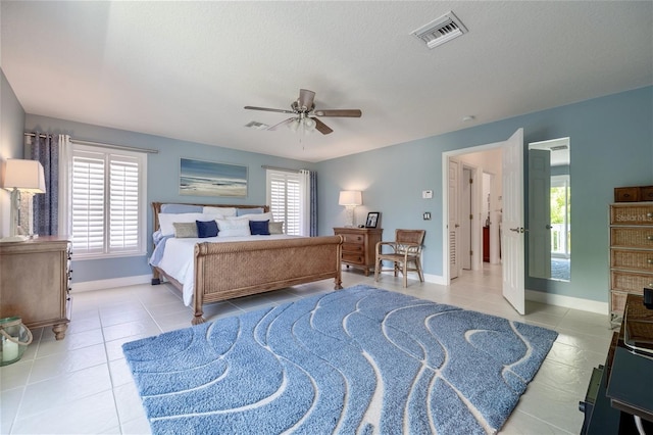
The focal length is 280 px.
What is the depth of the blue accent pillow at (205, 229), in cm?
424.2
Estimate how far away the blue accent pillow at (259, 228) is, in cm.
482.8
